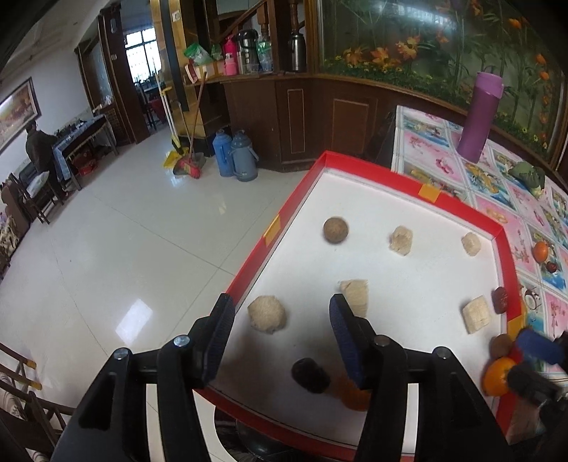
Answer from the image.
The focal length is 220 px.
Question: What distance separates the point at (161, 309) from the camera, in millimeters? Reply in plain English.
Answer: The distance from the camera to the point at (161, 309) is 959 millimeters.

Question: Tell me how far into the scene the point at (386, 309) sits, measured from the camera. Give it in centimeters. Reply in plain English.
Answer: The z-distance from the camera to the point at (386, 309) is 14.9 centimeters.

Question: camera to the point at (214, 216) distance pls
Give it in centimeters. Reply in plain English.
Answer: The point at (214, 216) has a depth from the camera of 138.5 centimeters.

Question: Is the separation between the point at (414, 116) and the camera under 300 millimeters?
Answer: no

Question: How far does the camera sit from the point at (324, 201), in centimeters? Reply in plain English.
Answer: From where the picture was taken, the point at (324, 201) is about 22.9 centimeters away.

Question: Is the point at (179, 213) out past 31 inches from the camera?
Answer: yes

